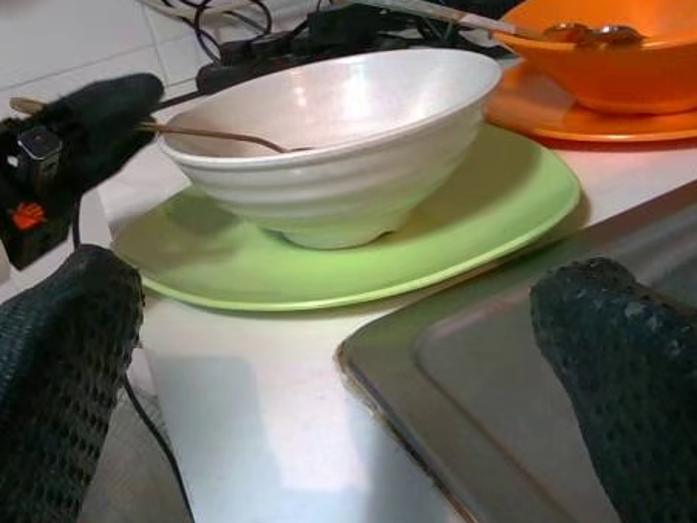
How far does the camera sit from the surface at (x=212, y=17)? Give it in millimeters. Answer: 740 millimeters
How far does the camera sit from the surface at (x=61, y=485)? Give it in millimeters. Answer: 69 millimeters
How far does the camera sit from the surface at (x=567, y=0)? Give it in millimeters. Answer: 436 millimeters
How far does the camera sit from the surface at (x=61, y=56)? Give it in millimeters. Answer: 684 millimeters
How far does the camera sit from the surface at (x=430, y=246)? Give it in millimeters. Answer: 262 millimeters
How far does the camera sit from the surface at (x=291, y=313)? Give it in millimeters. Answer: 249 millimeters
